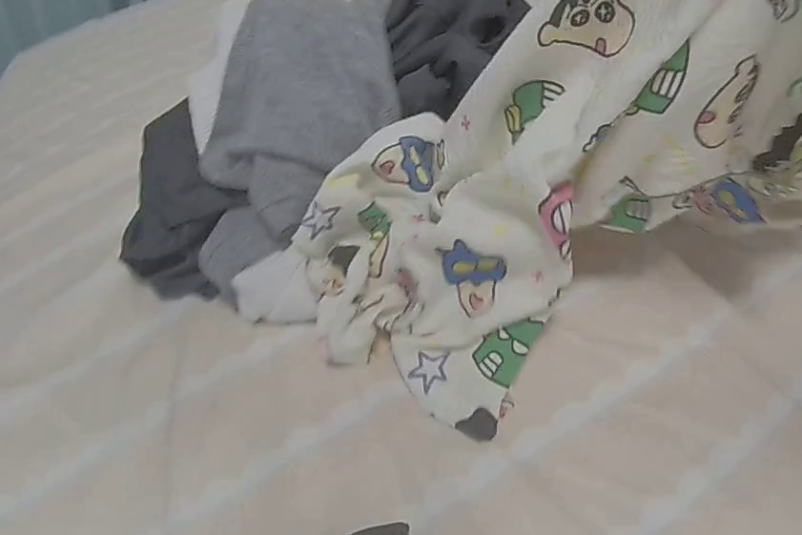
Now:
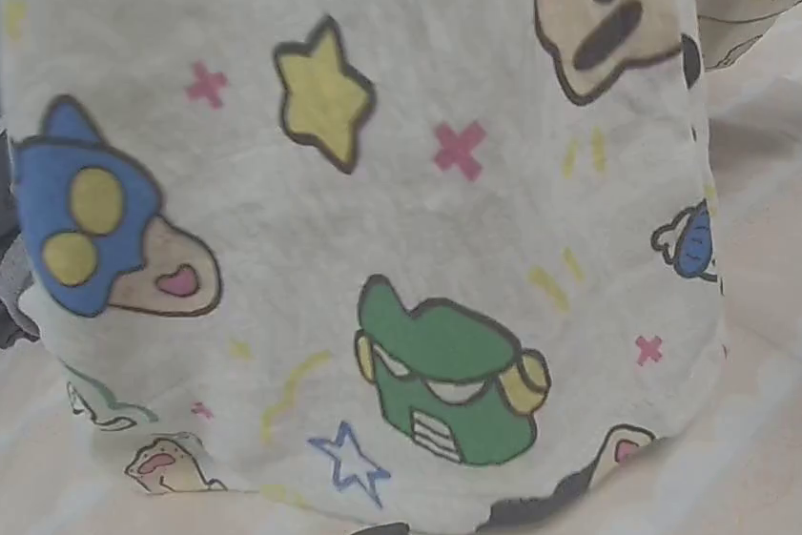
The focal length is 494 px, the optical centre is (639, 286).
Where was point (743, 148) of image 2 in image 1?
[772, 243]
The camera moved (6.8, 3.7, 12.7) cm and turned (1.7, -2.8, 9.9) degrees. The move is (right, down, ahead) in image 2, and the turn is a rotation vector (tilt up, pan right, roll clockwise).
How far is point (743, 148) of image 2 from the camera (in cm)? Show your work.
In image 1: (772, 243)
Lens distortion: small
Without the rotation = (772, 243) rotated by (-1.7, 2.8, -9.9) degrees = (789, 233)
Parallax in y = 233 - 148 = 85 px
Pixels from centre = 233 - 286 = -53 px
Depth = (focal length * move down - pixels from centre * move ahead) / parallax = (494 * 3.7 - (-53) * 12.7) / 85 = (1827.8 - (-673.1)) / 85 = 2500.9 / 85 = 29.4 cm
